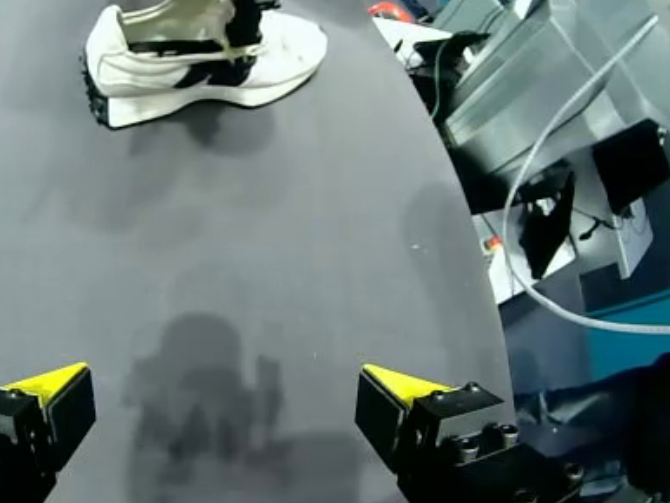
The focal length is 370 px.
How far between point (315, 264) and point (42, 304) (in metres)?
0.264

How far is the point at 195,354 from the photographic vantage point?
294mm

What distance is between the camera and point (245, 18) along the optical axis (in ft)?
0.768

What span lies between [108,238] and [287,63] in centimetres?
26.6

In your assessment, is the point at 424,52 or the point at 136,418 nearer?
the point at 136,418

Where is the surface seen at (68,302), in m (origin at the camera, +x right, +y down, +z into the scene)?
(-0.226, 0.047, 0.254)

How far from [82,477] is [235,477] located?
0.456 feet

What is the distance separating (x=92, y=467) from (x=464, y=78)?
3.384ft

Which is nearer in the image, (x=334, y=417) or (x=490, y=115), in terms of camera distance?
(x=334, y=417)

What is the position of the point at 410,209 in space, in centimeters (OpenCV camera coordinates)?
(9.4, -5.1, 44.4)

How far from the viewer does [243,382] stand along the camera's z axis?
307 mm

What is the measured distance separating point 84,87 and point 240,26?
0.683 feet

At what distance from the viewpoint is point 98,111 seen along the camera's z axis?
0.293 metres

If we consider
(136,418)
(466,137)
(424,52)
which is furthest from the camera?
(424,52)

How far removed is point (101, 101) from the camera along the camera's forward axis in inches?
11.25

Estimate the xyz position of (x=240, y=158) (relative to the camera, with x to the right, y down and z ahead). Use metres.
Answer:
(-0.096, -0.097, 0.363)

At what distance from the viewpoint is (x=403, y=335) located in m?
0.393

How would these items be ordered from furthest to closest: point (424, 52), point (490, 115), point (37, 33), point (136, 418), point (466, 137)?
1. point (424, 52)
2. point (466, 137)
3. point (490, 115)
4. point (37, 33)
5. point (136, 418)

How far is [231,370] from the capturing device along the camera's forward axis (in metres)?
0.306

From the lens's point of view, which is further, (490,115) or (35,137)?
(490,115)

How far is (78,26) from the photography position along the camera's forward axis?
0.319 meters

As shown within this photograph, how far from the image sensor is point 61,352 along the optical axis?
0.241 metres

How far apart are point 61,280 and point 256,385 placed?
0.201 m
